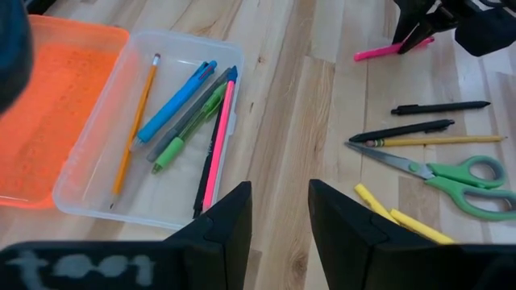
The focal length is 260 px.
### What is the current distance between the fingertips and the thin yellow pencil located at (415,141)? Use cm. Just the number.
26.8

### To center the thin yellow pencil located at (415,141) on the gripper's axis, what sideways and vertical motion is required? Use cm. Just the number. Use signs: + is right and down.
17.5, 4.3

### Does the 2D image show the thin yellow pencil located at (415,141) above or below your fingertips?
above

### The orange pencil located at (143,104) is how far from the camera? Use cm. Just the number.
29.1

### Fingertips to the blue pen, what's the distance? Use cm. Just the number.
21.6

